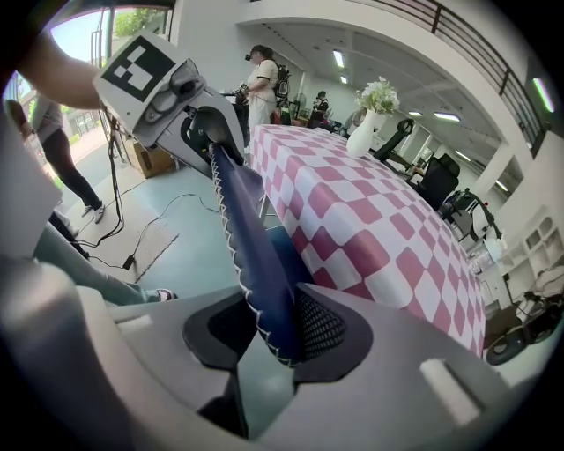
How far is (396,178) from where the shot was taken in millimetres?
477

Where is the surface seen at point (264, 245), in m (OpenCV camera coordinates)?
(-0.014, 0.022, 0.115)

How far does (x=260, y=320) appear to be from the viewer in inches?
2.93

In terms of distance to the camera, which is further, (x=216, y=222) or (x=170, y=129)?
(x=216, y=222)

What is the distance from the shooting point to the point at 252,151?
25.73 inches

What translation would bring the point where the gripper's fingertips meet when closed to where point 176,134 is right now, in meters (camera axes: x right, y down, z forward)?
(-0.112, -0.152, 0.006)

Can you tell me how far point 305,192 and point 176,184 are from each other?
1552 millimetres

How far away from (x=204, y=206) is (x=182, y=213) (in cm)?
20.7

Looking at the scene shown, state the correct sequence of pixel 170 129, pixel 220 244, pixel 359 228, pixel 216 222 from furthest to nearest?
pixel 216 222
pixel 220 244
pixel 359 228
pixel 170 129

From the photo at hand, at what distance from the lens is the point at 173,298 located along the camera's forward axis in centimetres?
60.0

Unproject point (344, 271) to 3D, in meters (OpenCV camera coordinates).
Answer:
(0.133, 0.108, 0.252)

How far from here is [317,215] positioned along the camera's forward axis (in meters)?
0.30

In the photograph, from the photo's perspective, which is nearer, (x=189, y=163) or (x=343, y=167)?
(x=189, y=163)

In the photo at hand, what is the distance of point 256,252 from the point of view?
0.342 feet

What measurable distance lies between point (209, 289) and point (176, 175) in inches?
55.48

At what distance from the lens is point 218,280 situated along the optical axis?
0.76 meters

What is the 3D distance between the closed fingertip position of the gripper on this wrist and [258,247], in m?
0.03

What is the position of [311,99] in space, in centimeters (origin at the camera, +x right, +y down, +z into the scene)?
(107.6, -419.8, 361.4)

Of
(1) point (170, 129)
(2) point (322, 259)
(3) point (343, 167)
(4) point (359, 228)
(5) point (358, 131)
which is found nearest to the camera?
(1) point (170, 129)

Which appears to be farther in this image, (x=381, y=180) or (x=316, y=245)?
(x=381, y=180)

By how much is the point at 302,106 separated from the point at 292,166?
5445 millimetres

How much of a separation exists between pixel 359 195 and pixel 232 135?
11.55 inches

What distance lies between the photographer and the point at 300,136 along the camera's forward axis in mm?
513

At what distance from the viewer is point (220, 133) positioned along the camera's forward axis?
0.515 feet

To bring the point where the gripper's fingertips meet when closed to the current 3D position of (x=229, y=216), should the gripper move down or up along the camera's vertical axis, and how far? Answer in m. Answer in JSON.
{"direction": "up", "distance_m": 0.057}

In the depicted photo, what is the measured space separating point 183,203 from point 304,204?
1.23m

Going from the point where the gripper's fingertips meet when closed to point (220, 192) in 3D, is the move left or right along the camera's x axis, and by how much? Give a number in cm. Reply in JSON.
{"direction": "left", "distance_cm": 5.3}
